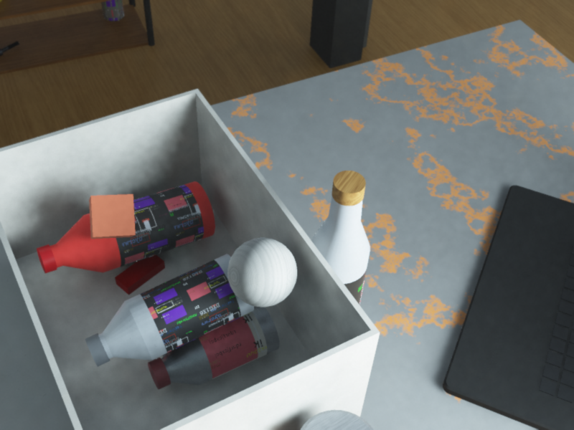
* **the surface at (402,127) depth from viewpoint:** 1085 mm
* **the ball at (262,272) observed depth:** 673 mm
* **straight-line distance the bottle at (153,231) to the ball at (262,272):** 212 mm
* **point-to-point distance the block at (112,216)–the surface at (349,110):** 462 mm
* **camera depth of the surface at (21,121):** 2020 mm
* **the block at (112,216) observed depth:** 776 mm
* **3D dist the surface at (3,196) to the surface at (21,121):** 1297 mm
